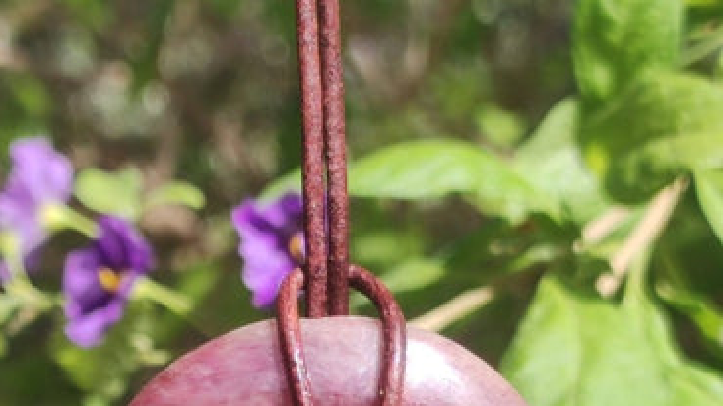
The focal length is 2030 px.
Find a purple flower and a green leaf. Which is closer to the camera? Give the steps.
Purple flower: pixel (30, 200), depth ≈ 26.3 cm
Green leaf: pixel (597, 391), depth ≈ 19.6 cm
Depths: 19.6 < 26.3
Closer to the camera: green leaf
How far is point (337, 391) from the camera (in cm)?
16.3
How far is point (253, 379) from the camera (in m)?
0.163
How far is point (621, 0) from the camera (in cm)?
21.5
